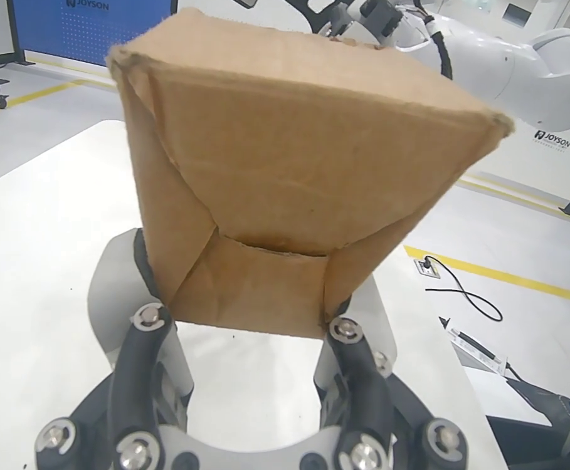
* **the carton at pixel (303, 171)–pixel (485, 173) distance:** 392 centimetres
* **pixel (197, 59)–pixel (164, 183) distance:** 3 centimetres
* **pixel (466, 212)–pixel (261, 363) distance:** 278 centimetres
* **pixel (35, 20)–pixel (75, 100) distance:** 115 centimetres
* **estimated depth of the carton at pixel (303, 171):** 6 centimetres
